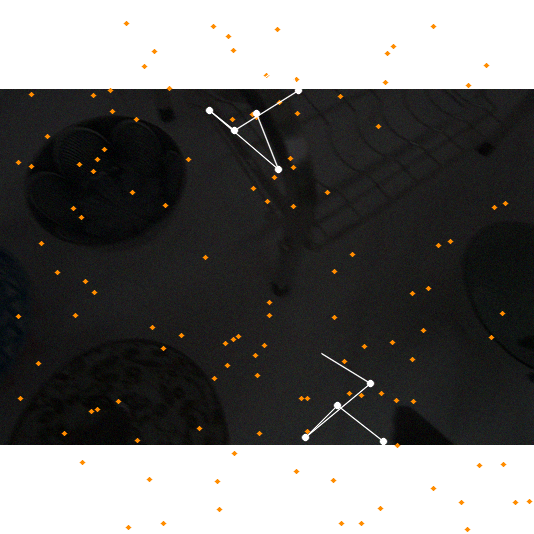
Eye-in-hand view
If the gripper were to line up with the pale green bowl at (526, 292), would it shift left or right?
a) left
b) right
b

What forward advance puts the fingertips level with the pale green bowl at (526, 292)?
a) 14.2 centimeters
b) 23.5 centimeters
a

